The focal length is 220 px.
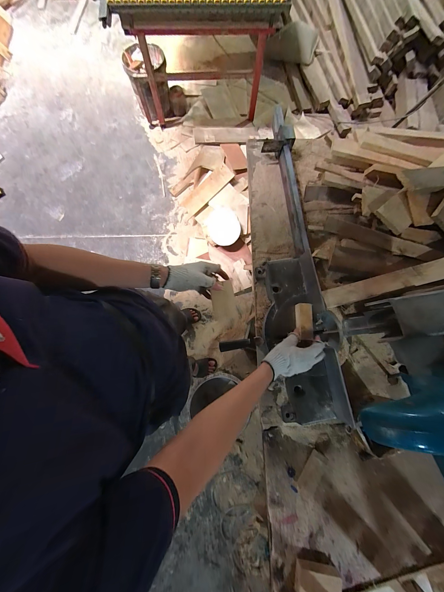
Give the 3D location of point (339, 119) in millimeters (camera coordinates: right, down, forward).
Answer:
(799, -1197, 1491)

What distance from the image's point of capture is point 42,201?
5.050 ft

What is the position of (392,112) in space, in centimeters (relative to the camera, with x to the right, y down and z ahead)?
(113.8, -122.1, 146.0)

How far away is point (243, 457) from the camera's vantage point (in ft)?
3.841

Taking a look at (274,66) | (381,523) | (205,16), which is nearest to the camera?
(381,523)

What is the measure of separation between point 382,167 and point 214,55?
1.839m

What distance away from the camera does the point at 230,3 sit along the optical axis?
38.67 inches

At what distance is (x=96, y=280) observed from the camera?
1.403 feet

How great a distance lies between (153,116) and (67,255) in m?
1.777

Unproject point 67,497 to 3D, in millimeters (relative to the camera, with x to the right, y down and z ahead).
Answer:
(-120, 158, 167)

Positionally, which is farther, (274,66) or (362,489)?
(274,66)

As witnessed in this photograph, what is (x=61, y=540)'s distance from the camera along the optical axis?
152 mm

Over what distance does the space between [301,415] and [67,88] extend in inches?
107.74

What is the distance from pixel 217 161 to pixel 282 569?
1.819 m

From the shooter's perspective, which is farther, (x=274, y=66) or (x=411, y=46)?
(x=274, y=66)

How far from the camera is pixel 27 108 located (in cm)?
168.9

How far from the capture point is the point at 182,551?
996 millimetres

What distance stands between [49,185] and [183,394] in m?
1.840

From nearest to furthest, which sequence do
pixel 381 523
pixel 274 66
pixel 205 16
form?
pixel 381 523 < pixel 205 16 < pixel 274 66

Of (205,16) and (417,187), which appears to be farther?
(205,16)

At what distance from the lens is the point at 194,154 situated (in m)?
1.586

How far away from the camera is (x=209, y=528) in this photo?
108.0 centimetres

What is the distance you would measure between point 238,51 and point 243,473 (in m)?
2.721
